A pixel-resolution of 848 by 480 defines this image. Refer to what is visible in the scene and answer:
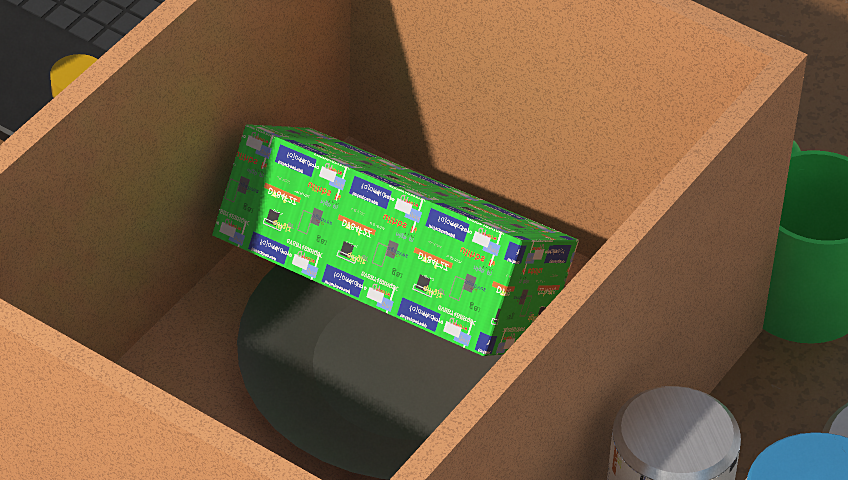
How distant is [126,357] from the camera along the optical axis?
1.77 m

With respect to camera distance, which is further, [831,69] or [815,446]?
[831,69]

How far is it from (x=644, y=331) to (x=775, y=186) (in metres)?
0.14

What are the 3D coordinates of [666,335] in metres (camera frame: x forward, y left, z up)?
(1.649, -0.129, -0.051)

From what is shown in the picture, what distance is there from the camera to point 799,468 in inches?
60.70

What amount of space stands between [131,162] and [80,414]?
0.22m

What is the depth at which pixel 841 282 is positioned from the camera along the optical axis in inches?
69.31

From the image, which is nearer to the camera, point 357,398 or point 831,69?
point 357,398

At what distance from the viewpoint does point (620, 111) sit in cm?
173.6

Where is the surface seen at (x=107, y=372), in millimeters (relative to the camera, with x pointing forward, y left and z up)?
(1473, 151, -63)

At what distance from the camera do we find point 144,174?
5.557 ft

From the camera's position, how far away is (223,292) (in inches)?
71.05

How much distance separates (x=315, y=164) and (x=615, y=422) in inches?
9.65

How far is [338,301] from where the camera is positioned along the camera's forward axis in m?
1.79

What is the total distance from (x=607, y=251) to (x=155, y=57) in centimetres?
27.8

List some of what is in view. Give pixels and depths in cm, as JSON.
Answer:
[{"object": "box", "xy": [392, 237], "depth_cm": 169.6}]

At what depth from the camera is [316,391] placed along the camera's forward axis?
174.8cm
